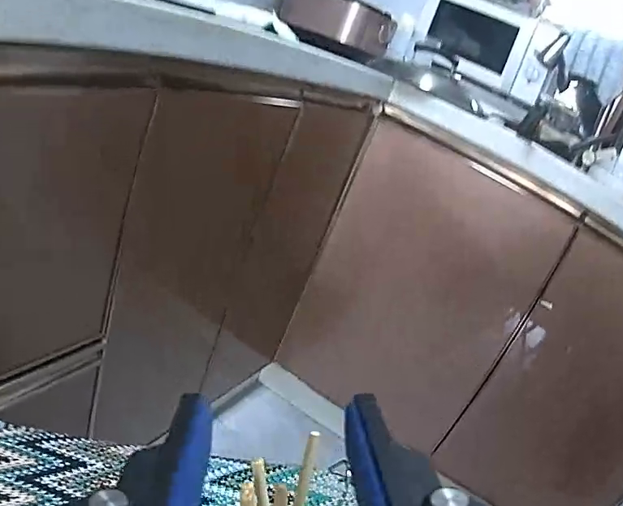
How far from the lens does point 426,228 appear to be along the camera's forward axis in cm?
96.9

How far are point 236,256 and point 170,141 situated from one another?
0.987 ft

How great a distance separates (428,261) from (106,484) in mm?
779

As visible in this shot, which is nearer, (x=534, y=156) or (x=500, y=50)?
(x=534, y=156)

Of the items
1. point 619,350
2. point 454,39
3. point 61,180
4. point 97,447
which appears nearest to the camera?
point 97,447

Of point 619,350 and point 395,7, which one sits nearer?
point 619,350

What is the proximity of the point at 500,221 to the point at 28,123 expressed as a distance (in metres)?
0.807

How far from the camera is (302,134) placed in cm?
74.9

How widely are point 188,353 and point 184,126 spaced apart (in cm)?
42.3

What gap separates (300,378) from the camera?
46.51 inches

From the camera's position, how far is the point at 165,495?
0.078m

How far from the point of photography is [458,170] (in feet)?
3.011

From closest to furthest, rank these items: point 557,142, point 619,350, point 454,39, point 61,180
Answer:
point 61,180
point 619,350
point 557,142
point 454,39

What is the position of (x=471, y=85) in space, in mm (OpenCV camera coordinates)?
(469, -488, 1345)

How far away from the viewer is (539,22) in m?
1.211

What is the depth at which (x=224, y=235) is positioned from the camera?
0.704m

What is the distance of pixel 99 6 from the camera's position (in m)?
0.325

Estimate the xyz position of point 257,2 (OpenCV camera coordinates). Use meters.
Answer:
(-0.147, -0.727, 1.312)

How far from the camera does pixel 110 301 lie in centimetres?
54.5

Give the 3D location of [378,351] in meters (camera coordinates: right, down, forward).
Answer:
(0.149, 0.214, 1.071)

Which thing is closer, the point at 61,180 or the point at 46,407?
the point at 61,180

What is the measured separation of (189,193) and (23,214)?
0.233 meters

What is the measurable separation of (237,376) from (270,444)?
19.2 cm
